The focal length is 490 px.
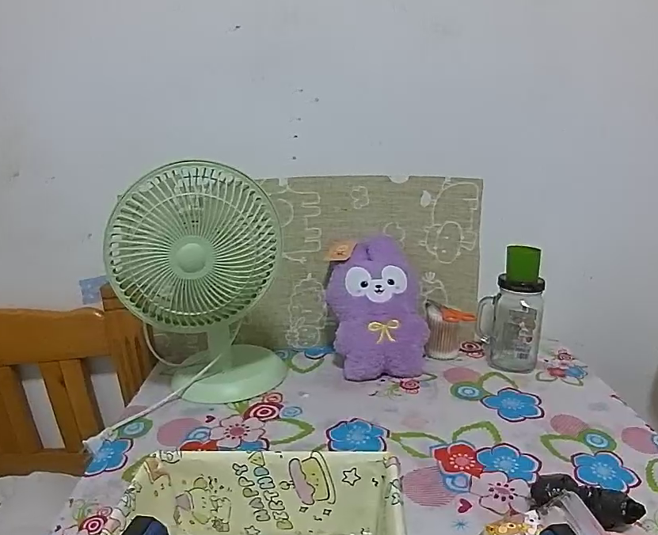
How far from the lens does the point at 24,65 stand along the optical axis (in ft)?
2.27

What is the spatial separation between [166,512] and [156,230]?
324 mm

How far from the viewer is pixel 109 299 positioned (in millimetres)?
749

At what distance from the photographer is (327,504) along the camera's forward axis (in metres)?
0.35

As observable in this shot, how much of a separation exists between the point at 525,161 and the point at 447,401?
1.429 ft

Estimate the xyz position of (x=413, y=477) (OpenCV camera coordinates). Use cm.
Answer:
(8.7, 21.2, 45.8)

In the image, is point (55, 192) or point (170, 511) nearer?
point (170, 511)

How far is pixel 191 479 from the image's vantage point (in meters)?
0.35

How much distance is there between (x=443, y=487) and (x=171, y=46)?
2.447 ft

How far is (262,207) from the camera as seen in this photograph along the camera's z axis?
22.80 inches

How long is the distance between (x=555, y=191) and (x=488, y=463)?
52.0 cm

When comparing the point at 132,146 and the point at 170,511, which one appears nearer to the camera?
the point at 170,511

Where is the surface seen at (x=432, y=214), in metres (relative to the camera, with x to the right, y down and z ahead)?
(0.168, -0.092, 0.790)

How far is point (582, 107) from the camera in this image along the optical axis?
2.471ft

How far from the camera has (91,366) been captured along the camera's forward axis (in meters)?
0.81

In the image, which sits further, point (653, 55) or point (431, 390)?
point (653, 55)

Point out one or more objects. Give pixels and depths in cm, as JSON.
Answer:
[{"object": "green lid", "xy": [523, 263], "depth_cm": 67.0}, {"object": "green desk fan", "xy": [194, 278], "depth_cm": 55.6}, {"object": "yellow-green cartoon-print fabric box", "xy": [265, 492], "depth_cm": 35.3}, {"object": "purple plush toy", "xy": [380, 322], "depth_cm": 68.7}]

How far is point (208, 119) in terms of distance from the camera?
74.2 centimetres
